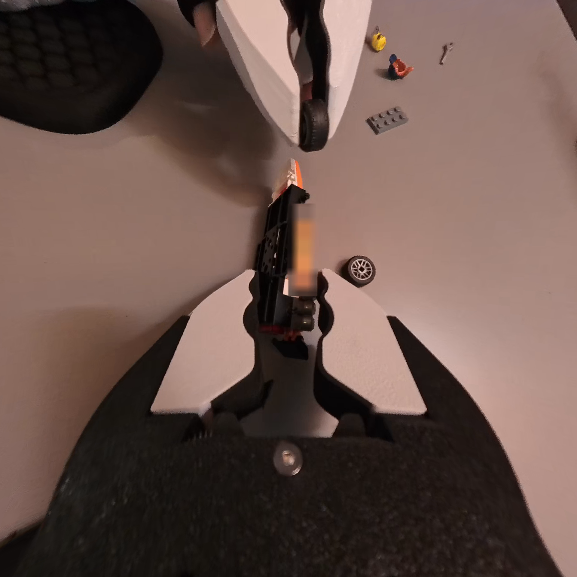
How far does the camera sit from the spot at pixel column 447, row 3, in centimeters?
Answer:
Approximately 25.3 cm
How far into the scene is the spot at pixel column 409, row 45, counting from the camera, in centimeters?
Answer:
Approximately 23.3 cm
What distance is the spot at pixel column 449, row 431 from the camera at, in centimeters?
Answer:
Approximately 5.8 cm
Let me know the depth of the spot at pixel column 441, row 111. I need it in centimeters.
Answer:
Approximately 21.6 cm
